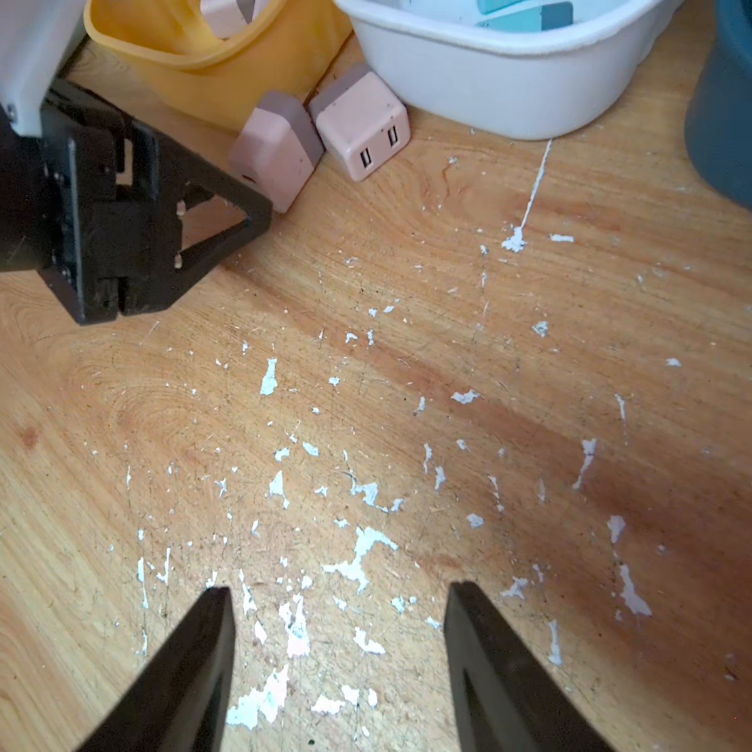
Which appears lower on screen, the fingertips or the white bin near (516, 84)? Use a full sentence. The fingertips are lower in the photo.
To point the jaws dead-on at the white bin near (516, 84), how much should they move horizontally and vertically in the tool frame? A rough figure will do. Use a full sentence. In gripper coordinates, pointing the fingers straight at the white bin near (516, 84) calls for a shift of 7 centimeters right and 11 centimeters up.
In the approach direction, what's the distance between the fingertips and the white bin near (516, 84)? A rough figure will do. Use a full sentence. Counting only the direction the gripper points, the white bin near (516, 84) is ahead of the jaw tips by 15 centimeters.
